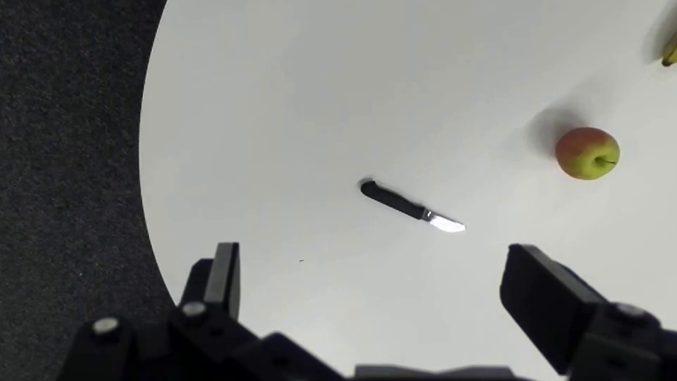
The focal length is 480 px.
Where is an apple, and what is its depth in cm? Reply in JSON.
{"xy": [588, 152], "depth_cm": 60.8}
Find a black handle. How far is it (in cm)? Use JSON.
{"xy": [392, 200], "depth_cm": 69.4}
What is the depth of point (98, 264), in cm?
161.0
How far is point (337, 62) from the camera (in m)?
0.619
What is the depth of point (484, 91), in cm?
63.5
